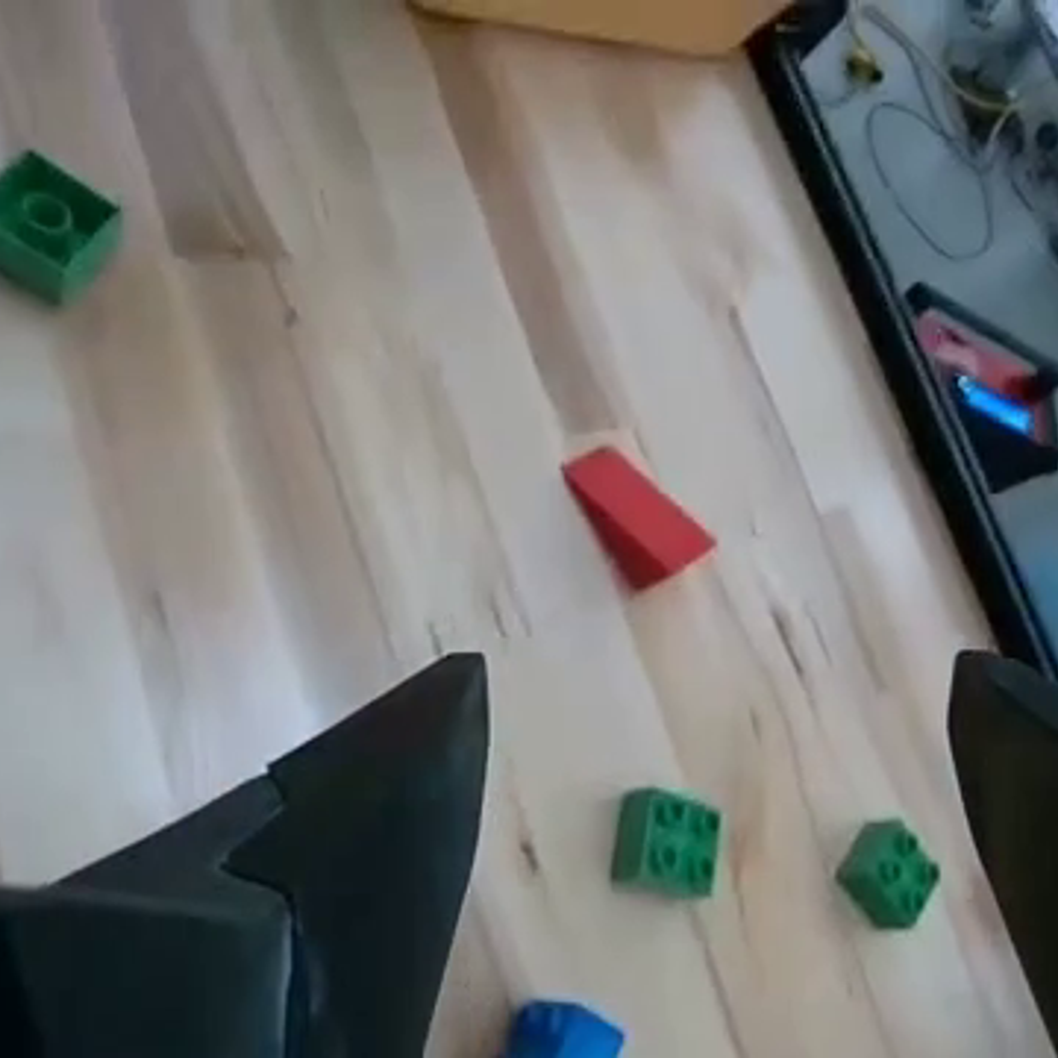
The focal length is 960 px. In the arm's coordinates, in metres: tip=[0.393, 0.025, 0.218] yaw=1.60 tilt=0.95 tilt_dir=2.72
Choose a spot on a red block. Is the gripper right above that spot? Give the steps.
Red block: at (639, 512)
Where the gripper would land: (258, 884)
Error right in the image ~ 0.120 m
Error up in the image ~ 0.150 m
Image right, in the arm's axes = (cos(yaw), sin(yaw)) = (cos(1.60), sin(1.60)) = (-0.029, 1.000)
Image up, in the arm's axes = (-sin(yaw), cos(yaw)) = (-1.000, -0.029)
Move = error right * image right + error up * image up = 0.120 * (-0.029, 1.000) + 0.150 * (-1.000, -0.029) = (-0.153, 0.116) m
New position = tip + move = (0.393, 0.025) + (-0.153, 0.116) = (0.240, 0.141) m
Length of the move = sqrt((-0.153)**2 + 0.116**2) = 0.192 m
Lined up (within 0.02 m)? 0.192 >= 0.02, so no
